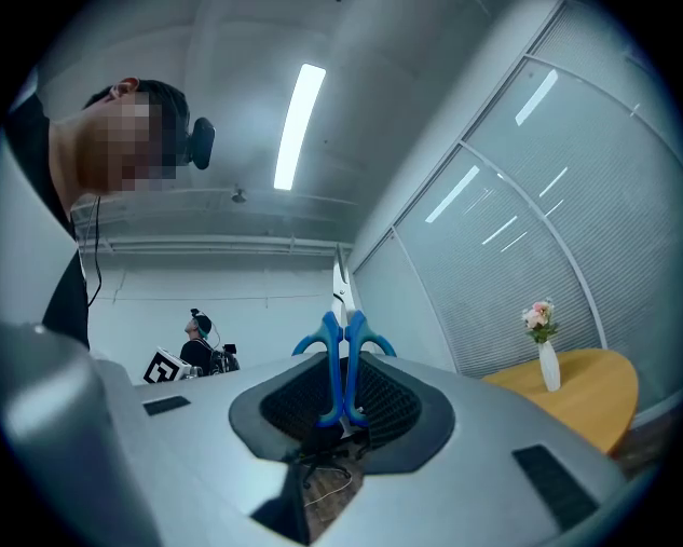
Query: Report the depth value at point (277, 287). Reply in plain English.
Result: Depth: 2.31m.
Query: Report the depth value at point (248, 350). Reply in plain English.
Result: Depth: 1.72m.
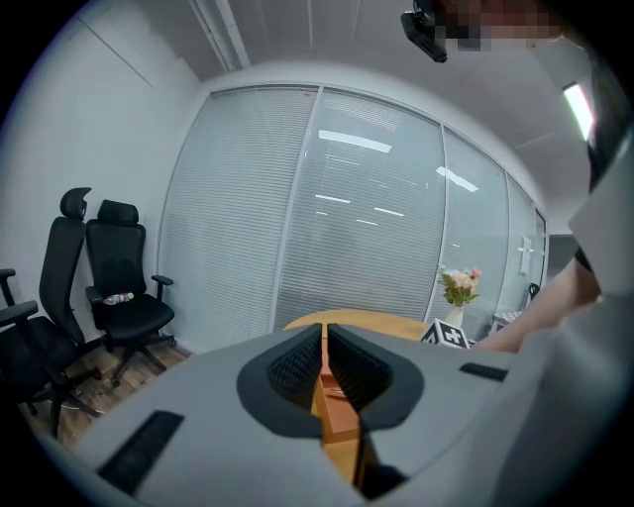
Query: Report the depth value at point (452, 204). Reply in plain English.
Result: Depth: 0.90m.
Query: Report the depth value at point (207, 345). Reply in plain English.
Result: Depth: 0.93m.
